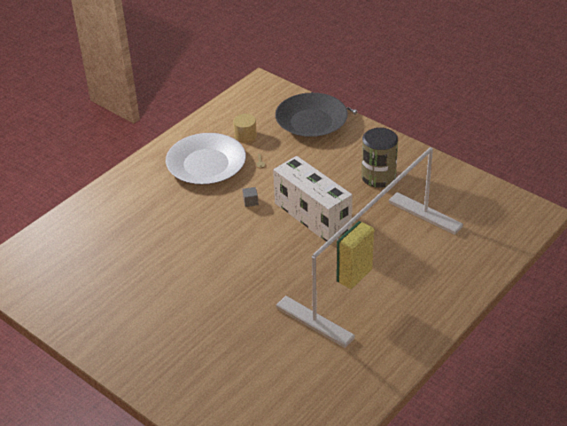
Work out how far the plate seen at 311,114 is from the sponge seen at 354,255. Round it.

Just about 0.6 m.

Is the gap between the camera and pixel 342,267 smaller than 4 m? Yes or no?

yes

How do the plate seen at 311,114 and the sponge seen at 354,255 compare, which is closer to the camera?

the sponge

What's the depth to the box seen at 312,198? Round it.

Depth: 2.0 m.

please estimate depth for pixel 386,113
Round it.

Depth: 3.6 m.

